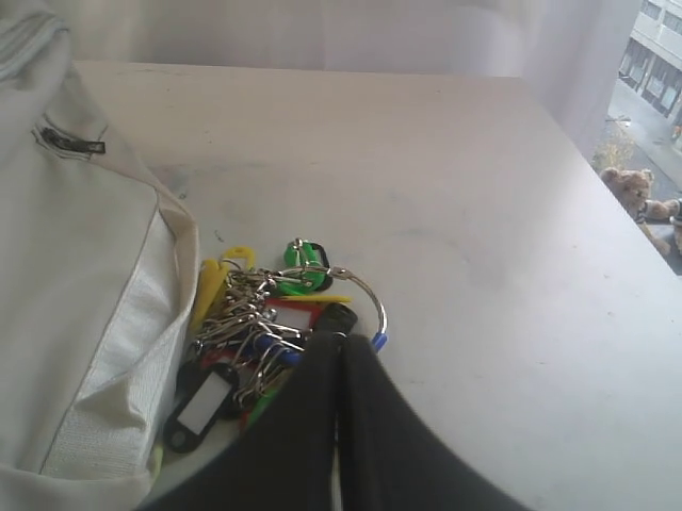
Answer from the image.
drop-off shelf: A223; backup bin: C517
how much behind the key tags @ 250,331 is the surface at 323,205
approximately 13.5 cm
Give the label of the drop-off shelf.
A223
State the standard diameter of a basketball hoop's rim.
18 inches (about 46 cm)
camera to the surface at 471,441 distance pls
approximately 27.9 cm
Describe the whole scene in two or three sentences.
A pale, smooth tabletop holds a pile of key tags in yellow, green, red, blue and black, joined by metal rings and clips. Off-white fabric with a small dark tab stands at the left, and a dark gripper reaches in from the bottom. Teddy bears are partly visible past the table's right edge, with a building and street in the upper right corner.
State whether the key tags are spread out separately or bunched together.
The key tags are bunched together in a pile.
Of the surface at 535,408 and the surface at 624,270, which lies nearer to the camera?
the surface at 535,408
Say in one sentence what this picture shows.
A bunch of colorful key tags on metal rings lies on a pale tabletop beside an off-white fabric item, with a dark gripper in the foreground.
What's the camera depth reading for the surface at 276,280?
approximately 34.6 cm
